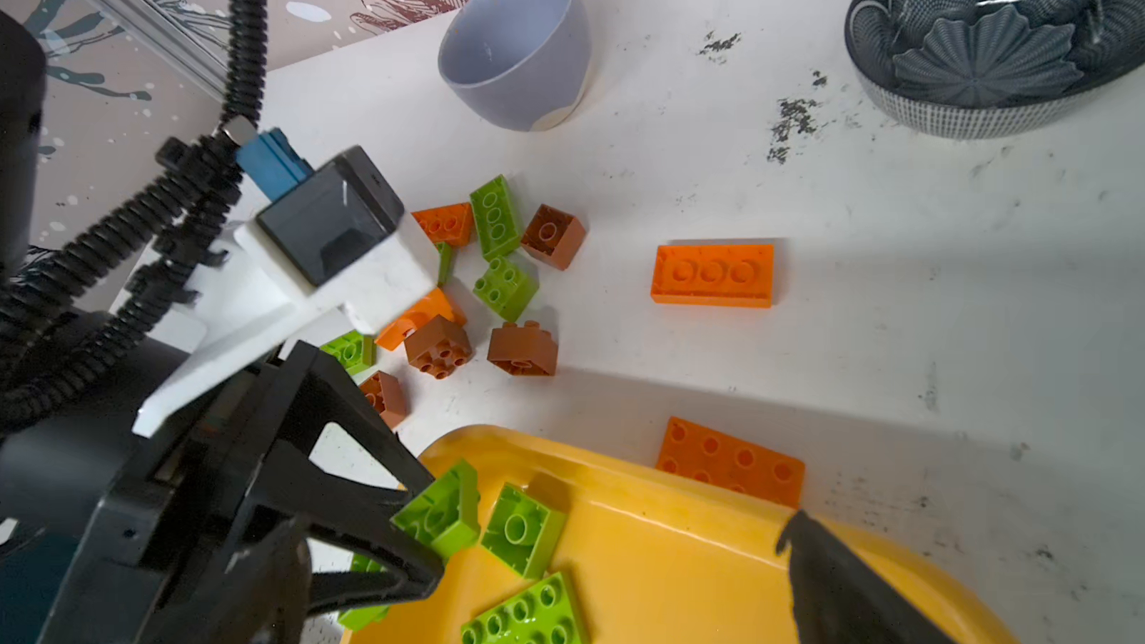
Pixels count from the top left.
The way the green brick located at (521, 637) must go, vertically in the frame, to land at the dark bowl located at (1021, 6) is up.
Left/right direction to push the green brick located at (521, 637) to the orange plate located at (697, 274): right.
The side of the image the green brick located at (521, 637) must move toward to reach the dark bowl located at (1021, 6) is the right.
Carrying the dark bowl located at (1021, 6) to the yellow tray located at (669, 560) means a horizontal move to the left in the frame.
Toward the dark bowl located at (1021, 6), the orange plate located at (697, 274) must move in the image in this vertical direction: up.
